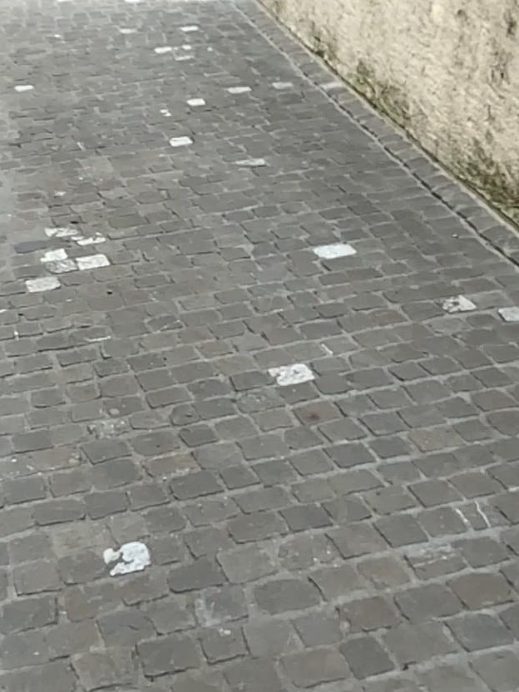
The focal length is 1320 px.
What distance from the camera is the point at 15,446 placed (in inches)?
120

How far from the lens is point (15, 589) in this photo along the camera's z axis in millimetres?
2535

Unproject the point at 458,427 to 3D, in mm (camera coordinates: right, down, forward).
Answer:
(453, 184, 3053)

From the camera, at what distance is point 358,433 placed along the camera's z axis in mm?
3046

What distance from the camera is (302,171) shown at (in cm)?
468

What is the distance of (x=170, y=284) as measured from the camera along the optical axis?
3860 millimetres

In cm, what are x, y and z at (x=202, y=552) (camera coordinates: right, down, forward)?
(-11, 40, 263)

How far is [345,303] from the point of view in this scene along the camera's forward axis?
370cm

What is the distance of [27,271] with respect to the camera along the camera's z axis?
13.1ft

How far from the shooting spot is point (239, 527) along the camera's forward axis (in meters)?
2.71

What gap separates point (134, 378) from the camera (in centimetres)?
333

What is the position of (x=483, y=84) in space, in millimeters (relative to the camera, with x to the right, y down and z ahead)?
(727, -850, 4273)
